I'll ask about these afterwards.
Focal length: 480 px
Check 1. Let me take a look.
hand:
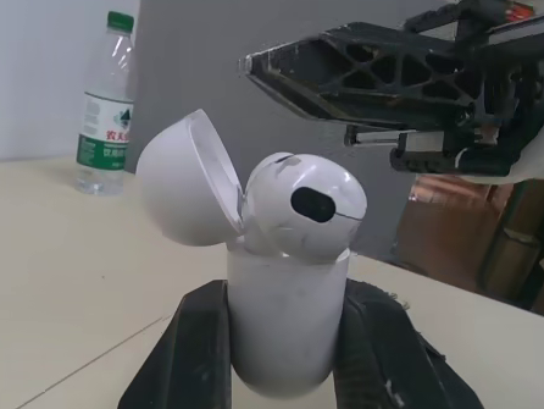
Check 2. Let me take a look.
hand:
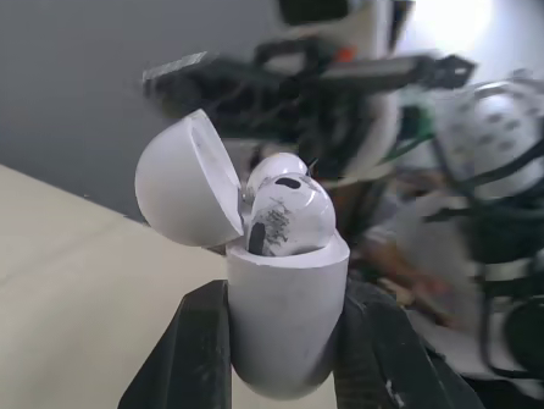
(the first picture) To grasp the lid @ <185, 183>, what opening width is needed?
~1.6 centimeters
